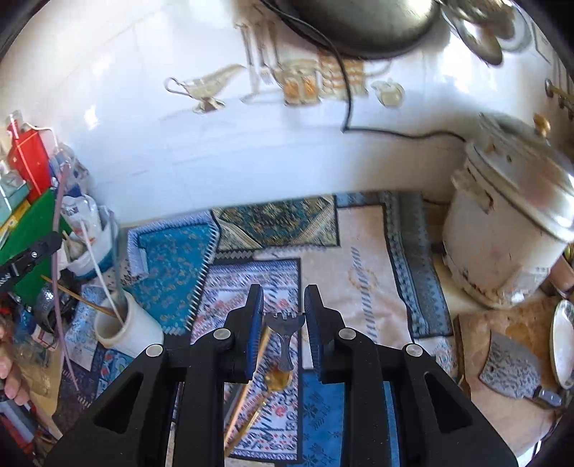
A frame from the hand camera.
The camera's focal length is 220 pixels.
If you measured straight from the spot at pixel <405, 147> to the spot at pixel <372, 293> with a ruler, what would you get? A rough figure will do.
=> 10 inches.
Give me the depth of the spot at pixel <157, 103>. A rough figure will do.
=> 11 inches.
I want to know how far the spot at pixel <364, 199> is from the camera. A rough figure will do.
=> 16 inches.
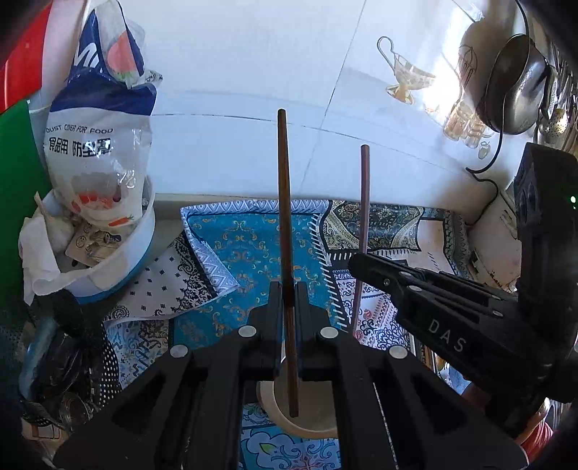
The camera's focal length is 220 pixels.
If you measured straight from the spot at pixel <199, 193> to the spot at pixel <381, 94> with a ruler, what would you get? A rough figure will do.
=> 12 inches.
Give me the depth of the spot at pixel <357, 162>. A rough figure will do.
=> 13 inches.
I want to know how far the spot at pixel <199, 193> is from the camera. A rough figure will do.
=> 13 inches.
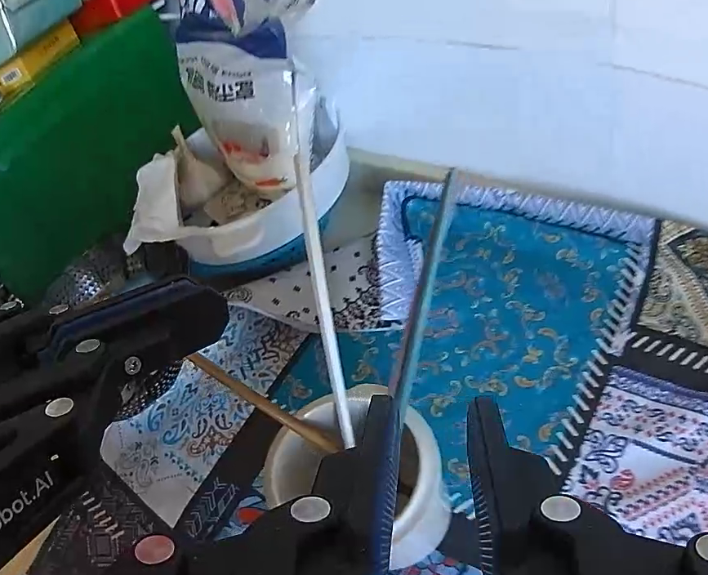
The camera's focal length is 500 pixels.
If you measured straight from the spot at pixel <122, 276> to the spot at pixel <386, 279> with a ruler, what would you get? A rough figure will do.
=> 10 inches.
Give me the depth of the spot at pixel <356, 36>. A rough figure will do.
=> 15 inches.
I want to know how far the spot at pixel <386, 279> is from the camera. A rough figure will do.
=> 16 inches.
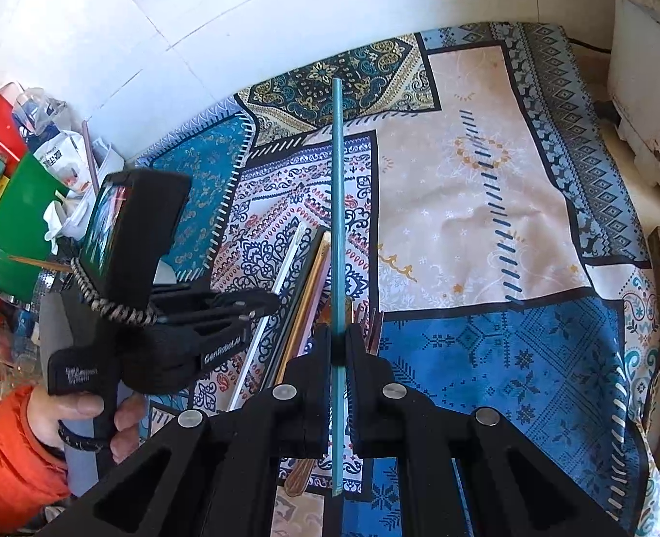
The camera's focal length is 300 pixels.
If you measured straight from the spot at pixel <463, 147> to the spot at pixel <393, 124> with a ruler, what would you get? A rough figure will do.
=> 3 inches.
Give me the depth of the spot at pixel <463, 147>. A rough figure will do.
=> 10 inches.
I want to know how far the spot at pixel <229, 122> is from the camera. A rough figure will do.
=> 15 inches.
